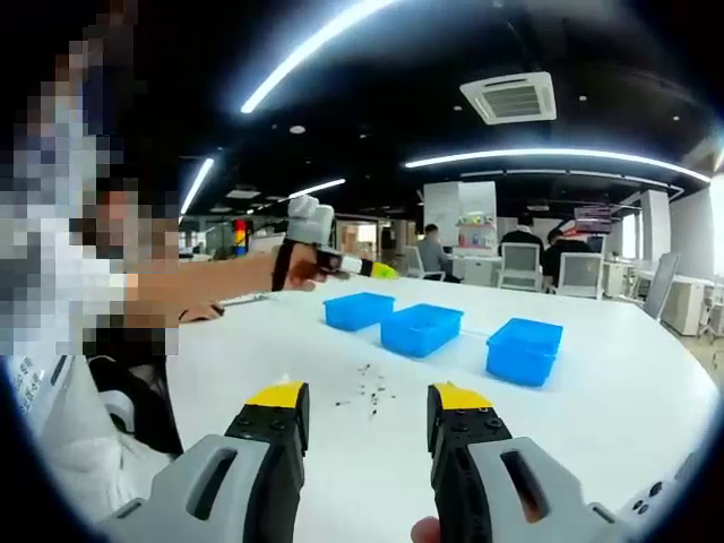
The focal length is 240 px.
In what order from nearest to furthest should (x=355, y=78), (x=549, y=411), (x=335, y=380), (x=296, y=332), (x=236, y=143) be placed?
(x=549, y=411)
(x=335, y=380)
(x=296, y=332)
(x=355, y=78)
(x=236, y=143)

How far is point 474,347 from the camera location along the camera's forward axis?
1.459 feet

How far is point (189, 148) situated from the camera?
2694 mm

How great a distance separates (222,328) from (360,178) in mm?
4696

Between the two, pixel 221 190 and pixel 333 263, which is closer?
pixel 333 263

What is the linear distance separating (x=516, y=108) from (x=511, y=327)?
8.604 ft

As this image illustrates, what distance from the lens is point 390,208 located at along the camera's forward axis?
15.178 feet

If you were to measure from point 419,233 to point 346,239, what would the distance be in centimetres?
145.2

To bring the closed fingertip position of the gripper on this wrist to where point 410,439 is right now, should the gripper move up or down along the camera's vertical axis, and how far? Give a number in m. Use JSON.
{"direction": "down", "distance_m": 0.130}

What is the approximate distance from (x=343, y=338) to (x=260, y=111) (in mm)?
3132

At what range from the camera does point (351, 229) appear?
4.729 metres

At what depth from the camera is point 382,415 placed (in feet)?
0.861

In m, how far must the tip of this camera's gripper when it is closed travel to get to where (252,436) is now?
0.084

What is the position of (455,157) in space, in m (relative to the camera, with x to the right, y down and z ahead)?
(1.424, -1.886, 3.380)

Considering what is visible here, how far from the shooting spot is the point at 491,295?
0.884 meters

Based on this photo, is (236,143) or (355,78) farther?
(236,143)

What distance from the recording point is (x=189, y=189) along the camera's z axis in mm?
3600

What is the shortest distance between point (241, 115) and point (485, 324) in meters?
3.411

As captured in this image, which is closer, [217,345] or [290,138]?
[217,345]

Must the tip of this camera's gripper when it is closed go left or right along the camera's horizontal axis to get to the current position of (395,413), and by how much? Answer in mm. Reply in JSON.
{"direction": "right", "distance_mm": 24}

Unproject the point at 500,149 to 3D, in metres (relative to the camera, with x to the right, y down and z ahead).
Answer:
(2.039, -1.903, 2.900)

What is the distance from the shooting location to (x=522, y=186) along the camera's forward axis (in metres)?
4.425

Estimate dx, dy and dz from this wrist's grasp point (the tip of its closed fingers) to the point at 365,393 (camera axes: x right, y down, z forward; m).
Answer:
(-0.014, 0.117, 0.187)

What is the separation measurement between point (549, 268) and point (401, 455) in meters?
2.401

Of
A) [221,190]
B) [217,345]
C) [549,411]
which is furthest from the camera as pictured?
[221,190]

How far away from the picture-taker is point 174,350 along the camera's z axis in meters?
0.376

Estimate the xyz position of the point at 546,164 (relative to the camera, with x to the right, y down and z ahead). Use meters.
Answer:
(3.447, -2.100, 3.277)
